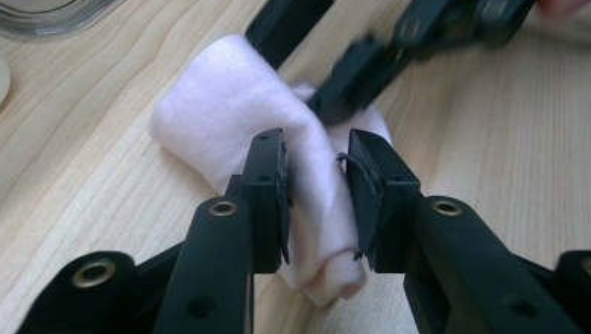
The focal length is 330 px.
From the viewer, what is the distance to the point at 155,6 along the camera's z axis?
7.37 inches

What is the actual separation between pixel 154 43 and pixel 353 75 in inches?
4.51

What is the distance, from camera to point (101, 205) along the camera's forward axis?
4.89 inches

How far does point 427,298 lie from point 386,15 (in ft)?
0.592

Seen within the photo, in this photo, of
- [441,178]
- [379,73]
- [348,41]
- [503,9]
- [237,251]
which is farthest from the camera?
[348,41]

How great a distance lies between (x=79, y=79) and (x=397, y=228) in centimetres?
16.0

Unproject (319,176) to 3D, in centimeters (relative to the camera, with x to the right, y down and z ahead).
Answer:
(0.6, 0.3, 8.8)

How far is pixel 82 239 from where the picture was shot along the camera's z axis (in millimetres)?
117

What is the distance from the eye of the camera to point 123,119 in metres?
0.145

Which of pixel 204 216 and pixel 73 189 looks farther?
pixel 73 189

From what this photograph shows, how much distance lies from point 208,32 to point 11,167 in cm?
11.1

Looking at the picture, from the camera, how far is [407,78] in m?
0.171

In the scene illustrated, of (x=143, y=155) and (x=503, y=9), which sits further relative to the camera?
(x=143, y=155)

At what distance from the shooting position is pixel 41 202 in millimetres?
123

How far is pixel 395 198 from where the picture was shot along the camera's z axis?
0.069m

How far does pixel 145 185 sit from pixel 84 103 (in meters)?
0.055

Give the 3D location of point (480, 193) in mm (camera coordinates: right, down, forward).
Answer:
(78, 11, 138)

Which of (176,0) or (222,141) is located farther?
(176,0)

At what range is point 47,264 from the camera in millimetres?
112

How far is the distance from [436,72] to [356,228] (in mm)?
127

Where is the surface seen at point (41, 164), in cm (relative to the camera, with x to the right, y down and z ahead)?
(-10.2, -0.1, 13.1)

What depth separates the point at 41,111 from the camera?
14.4cm

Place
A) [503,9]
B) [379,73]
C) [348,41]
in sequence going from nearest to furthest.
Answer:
[503,9] < [379,73] < [348,41]
